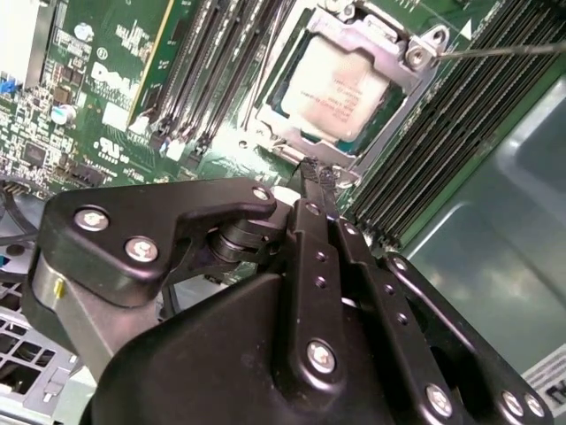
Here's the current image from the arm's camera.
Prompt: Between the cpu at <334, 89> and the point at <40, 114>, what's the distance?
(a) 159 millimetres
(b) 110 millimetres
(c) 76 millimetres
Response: (a)

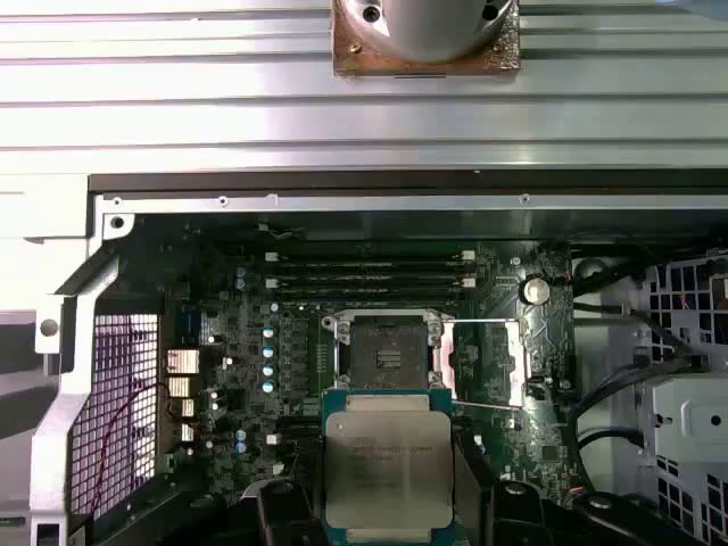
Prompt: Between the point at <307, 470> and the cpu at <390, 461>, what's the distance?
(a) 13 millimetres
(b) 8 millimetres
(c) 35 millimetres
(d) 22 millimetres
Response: (c)

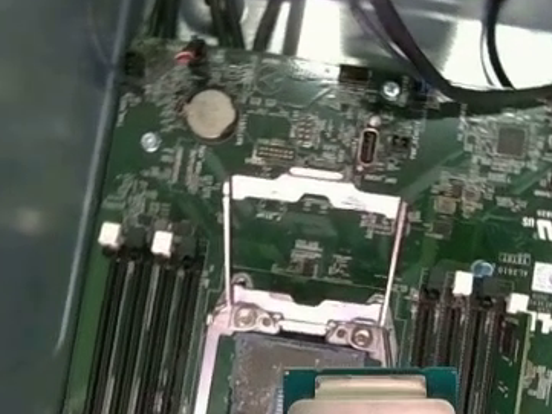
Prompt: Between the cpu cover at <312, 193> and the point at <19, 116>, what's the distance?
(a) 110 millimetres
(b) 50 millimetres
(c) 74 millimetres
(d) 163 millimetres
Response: (a)

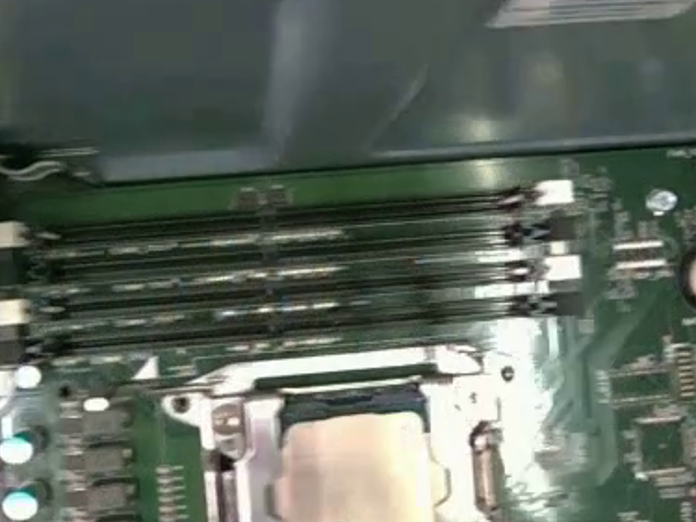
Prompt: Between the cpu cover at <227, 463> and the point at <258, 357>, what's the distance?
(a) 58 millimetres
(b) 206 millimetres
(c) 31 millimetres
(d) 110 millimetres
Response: (c)

